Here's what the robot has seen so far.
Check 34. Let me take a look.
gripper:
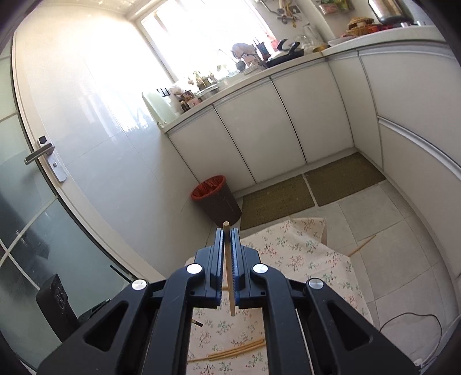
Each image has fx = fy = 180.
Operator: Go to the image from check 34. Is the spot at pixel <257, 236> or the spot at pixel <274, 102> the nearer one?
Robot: the spot at pixel <257, 236>
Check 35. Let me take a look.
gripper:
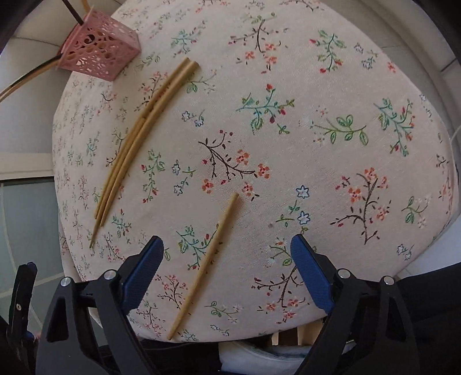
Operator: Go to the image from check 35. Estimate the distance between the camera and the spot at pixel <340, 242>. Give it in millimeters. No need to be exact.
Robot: 110 mm
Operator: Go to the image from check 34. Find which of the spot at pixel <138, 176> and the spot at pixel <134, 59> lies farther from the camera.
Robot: the spot at pixel <134, 59>
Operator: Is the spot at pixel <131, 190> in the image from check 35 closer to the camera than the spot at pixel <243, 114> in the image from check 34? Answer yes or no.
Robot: yes
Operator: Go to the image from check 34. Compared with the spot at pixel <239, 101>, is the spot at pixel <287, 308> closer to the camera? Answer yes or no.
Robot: yes
